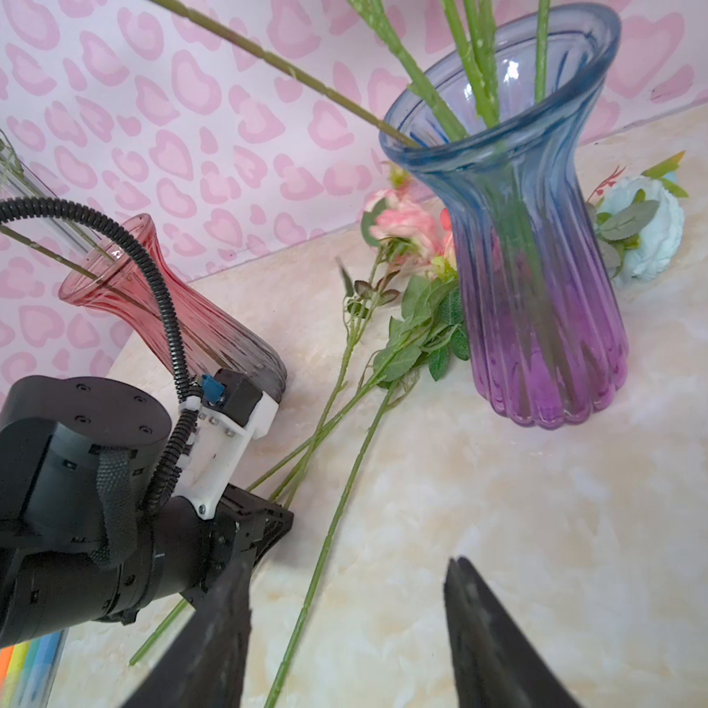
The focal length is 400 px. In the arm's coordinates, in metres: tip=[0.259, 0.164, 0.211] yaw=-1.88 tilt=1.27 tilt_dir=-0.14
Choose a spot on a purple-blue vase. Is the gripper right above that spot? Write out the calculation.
Purple-blue vase: at (538, 301)
Spot straight below the gripper: (514, 681)
Gap right in the picture ≈ 0.079 m
Gap up in the picture ≈ 0.145 m
Picture right, in the arm's axes = (cos(yaw), sin(yaw)) = (cos(-1.88), sin(-1.88)) = (-0.304, -0.953)
Picture up, in the arm's axes = (-sin(yaw), cos(yaw)) = (0.953, -0.304)
Move = gap right × picture right + gap up × picture up = 0.079 × (-0.304, -0.953) + 0.145 × (0.953, -0.304) = (0.114, -0.119) m
Target = tip + move = (0.259, 0.164) + (0.114, -0.119) = (0.373, 0.045) m
Distance to move = √(0.114² + (-0.119)²) = 0.165 m
Lined up (within 0.02 m)? 0.165 ≥ 0.02, so no
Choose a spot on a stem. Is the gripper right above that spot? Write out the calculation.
Stem: at (318, 571)
Spot straight below the gripper: (514, 681)
Gap right in the picture ≈ -0.129 m
Gap up in the picture ≈ 0.072 m
Picture right, in the arm's axes = (cos(yaw), sin(yaw)) = (cos(-1.88), sin(-1.88)) = (-0.304, -0.953)
Picture up, in the arm's axes = (-sin(yaw), cos(yaw)) = (0.953, -0.304)
Move = gap right × picture right + gap up × picture up = -0.129 × (-0.304, -0.953) + 0.072 × (0.953, -0.304) = (0.108, 0.101) m
Target = tip + move = (0.259, 0.164) + (0.108, 0.101) = (0.367, 0.265) m
Distance to move = √(0.108² + 0.101²) = 0.148 m
Lined up (within 0.02 m)? 0.148 ≥ 0.02, so no
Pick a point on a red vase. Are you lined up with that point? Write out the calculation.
Red vase: at (220, 345)
Spot straight below the gripper: (514, 681)
Gap right in the picture ≈ -0.192 m
Gap up in the picture ≈ 0.253 m
Picture right, in the arm's axes = (cos(yaw), sin(yaw)) = (cos(-1.88), sin(-1.88)) = (-0.304, -0.953)
Picture up, in the arm's axes = (-sin(yaw), cos(yaw)) = (0.953, -0.304)
Move = gap right × picture right + gap up × picture up = -0.192 × (-0.304, -0.953) + 0.253 × (0.953, -0.304) = (0.299, 0.106) m
Target = tip + move = (0.259, 0.164) + (0.299, 0.106) = (0.558, 0.270) m
Distance to move = √(0.299² + 0.106²) = 0.317 m
Lined up (within 0.02 m)? 0.317 ≥ 0.02, so no
